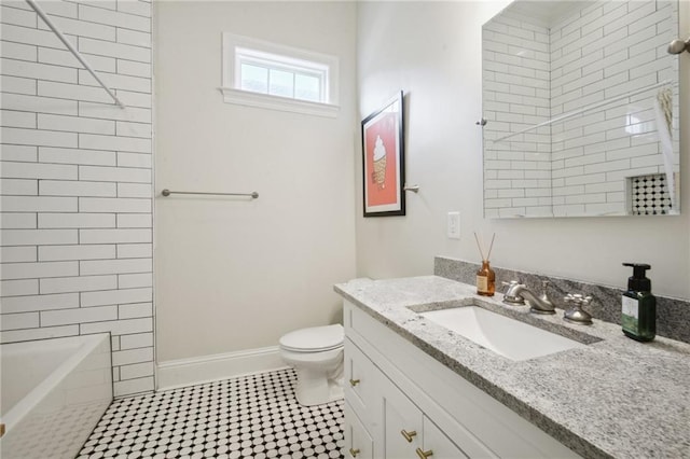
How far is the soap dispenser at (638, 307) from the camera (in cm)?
66.8
